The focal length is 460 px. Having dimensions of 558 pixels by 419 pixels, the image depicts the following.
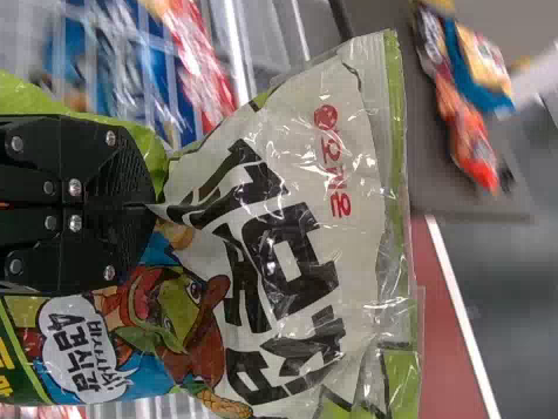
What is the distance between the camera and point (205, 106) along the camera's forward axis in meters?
0.47

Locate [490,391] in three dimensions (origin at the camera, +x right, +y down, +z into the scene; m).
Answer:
(1.073, 0.925, 2.277)

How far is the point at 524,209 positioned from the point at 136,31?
4.205 ft

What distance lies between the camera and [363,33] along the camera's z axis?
114.6 cm

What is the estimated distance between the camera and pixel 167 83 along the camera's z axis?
465 millimetres

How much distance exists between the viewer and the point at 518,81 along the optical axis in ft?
7.09

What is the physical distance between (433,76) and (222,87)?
38.15 inches

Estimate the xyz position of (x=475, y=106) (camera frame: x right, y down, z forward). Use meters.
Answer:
(0.620, -0.327, 1.414)

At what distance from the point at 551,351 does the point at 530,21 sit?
7.289 feet

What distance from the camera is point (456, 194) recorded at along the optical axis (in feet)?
3.63

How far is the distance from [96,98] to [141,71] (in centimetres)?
5.2

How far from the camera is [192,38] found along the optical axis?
488 mm

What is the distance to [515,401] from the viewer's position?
2430 millimetres

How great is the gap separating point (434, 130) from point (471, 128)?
0.319 ft

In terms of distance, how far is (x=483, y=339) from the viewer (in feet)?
8.12

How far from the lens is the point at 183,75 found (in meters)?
0.47

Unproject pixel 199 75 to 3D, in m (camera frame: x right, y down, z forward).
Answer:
(-0.080, -0.137, 0.476)

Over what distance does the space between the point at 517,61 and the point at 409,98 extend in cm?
113.6
